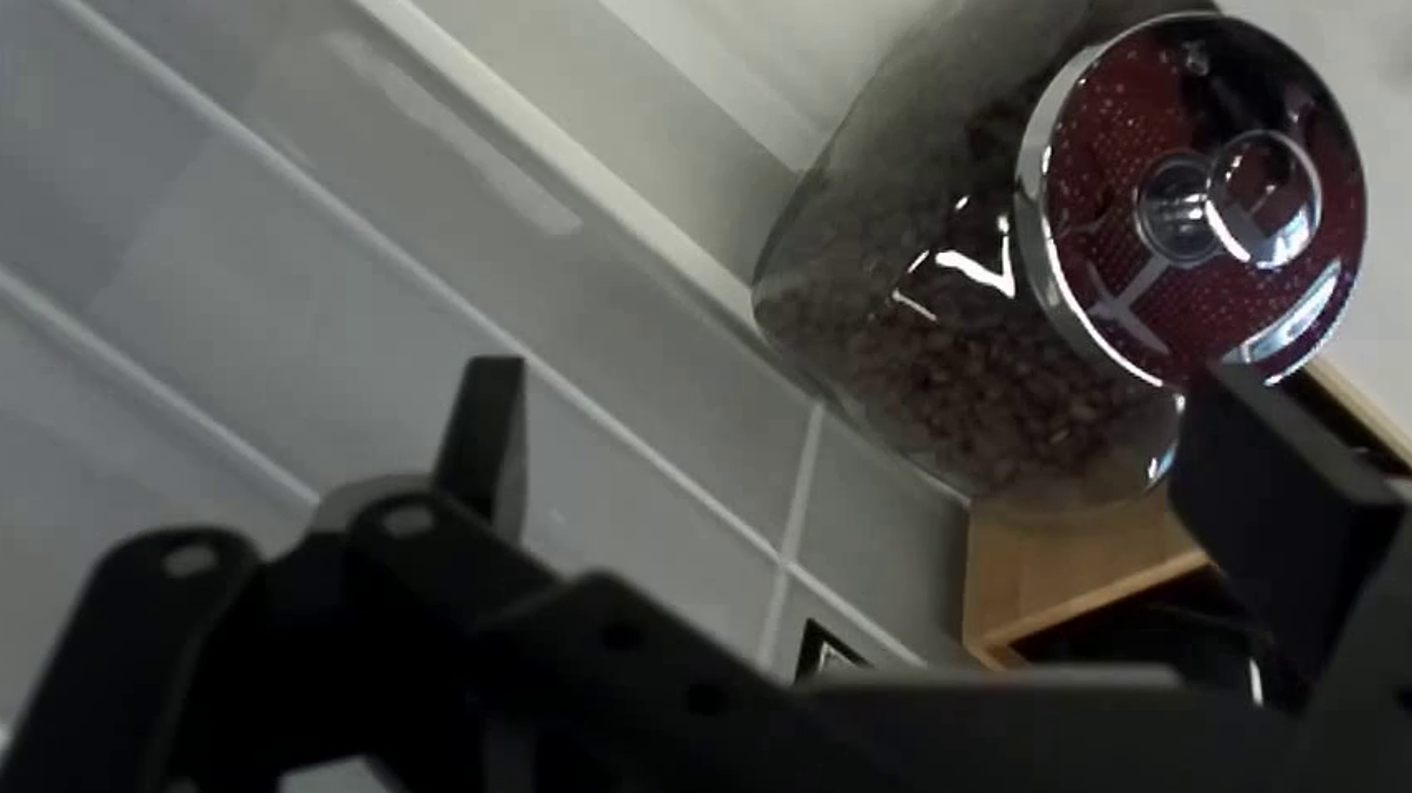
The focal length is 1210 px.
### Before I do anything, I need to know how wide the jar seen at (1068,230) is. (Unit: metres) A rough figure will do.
Something like 0.19 m.

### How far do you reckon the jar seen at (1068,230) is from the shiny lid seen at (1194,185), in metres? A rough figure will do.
roughly 0.05 m

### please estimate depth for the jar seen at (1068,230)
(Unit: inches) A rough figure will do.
About 16 in from the camera.

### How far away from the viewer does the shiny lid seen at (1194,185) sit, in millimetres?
I'd estimate 403 mm.

